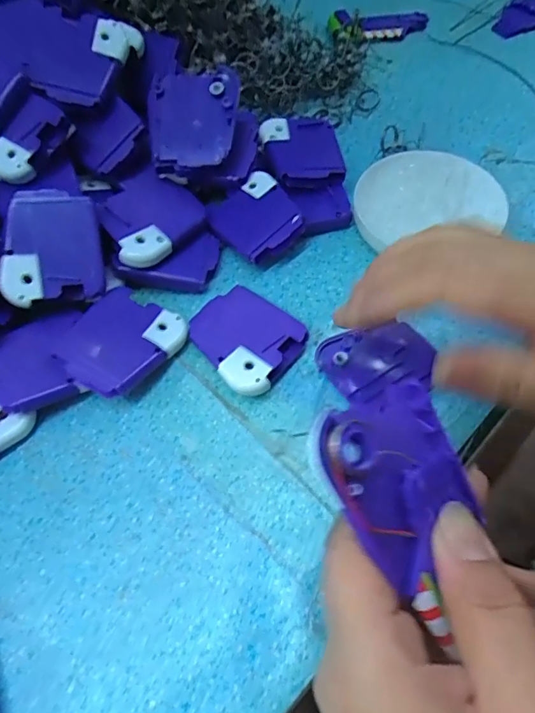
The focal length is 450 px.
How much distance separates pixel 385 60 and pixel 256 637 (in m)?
0.429

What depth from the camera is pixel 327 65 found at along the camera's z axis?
0.353 m

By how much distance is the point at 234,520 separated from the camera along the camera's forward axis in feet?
0.706

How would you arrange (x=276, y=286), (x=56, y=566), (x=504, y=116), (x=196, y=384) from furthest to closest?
1. (x=504, y=116)
2. (x=276, y=286)
3. (x=196, y=384)
4. (x=56, y=566)

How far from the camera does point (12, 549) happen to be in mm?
213

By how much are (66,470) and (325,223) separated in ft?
0.689

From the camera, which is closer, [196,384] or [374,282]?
[374,282]

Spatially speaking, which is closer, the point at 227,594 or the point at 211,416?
the point at 227,594

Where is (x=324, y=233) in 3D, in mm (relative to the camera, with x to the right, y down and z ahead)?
(37, -81, 297)

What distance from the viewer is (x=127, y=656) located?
0.628 feet

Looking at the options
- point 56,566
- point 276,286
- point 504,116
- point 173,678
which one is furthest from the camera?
point 504,116

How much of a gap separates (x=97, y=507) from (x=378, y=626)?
15.1 cm

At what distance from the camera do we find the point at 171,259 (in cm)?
27.0

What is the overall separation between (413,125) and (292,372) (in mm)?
229

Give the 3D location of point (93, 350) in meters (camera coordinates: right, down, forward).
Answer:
(-0.092, -0.003, 0.240)

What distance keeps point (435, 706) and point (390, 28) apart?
0.487 meters

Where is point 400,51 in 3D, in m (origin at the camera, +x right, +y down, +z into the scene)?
(0.116, -0.266, 0.394)

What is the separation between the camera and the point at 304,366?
0.829 feet

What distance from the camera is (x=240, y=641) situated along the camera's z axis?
0.192 meters

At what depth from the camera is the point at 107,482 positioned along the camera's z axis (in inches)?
8.93

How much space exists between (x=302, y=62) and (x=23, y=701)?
0.425 meters

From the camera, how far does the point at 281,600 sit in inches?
7.81

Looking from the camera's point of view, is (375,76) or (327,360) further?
(375,76)
